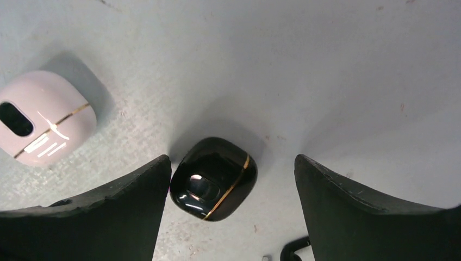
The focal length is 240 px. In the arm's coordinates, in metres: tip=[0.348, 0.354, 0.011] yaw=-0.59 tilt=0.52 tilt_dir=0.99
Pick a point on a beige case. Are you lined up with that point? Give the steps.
Beige case: pixel (42, 95)
Going straight down, the gripper lands at: (231, 158)
Offset right in the picture ≈ -0.093 m
Offset up in the picture ≈ 0.047 m
Picture right, in the arm's axes = (cos(yaw), sin(yaw)) = (cos(-0.59), sin(-0.59)) = (0.831, -0.556)
Picture up, in the arm's axes = (-sin(yaw), cos(yaw)) = (0.556, 0.831)
Move = offset right · picture right + offset up · picture up = -0.093 · (0.831, -0.556) + 0.047 · (0.556, 0.831) = (-0.051, 0.091) m
Target = tip + move = (0.348, 0.354) + (-0.051, 0.091) = (0.297, 0.445) m
Length of the move = √((-0.051)² + 0.091²) = 0.104 m
Lined up (within 0.02 m)? 0.104 ≥ 0.02, so no
